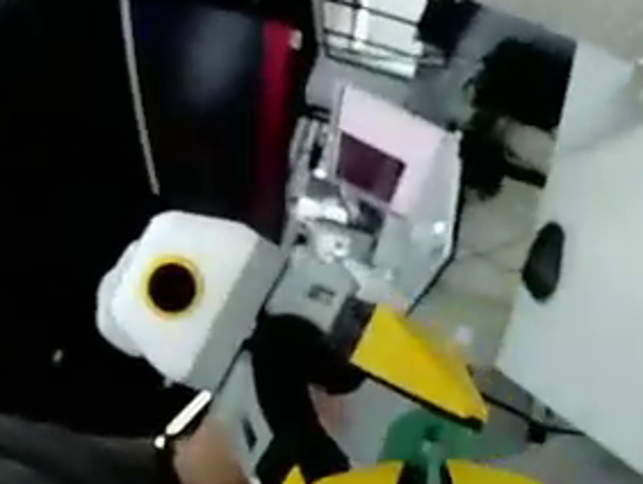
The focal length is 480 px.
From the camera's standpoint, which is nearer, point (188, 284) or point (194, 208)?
point (188, 284)

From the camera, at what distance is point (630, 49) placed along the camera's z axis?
0.404 metres

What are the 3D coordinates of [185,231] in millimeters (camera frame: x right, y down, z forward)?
(-58, -4, 202)

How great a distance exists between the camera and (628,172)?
1.371 feet

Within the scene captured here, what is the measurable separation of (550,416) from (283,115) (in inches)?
25.85

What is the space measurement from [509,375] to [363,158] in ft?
1.952

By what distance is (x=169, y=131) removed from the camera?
967mm

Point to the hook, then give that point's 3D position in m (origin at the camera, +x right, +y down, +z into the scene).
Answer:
(418, 446), at (0.024, 0.055, 0.121)

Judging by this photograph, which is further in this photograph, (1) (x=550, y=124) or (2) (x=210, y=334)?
(1) (x=550, y=124)

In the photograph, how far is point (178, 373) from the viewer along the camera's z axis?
20.7 cm

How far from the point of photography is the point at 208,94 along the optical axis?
33.67 inches

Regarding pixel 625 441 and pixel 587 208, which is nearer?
pixel 625 441

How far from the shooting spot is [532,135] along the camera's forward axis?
3012 mm

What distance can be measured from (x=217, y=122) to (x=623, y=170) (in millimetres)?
722

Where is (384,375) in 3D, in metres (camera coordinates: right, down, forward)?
(0.017, 0.038, 0.132)

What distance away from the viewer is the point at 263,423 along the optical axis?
0.576 feet

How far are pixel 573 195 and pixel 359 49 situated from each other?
5.746 metres

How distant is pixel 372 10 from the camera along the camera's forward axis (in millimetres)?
5168
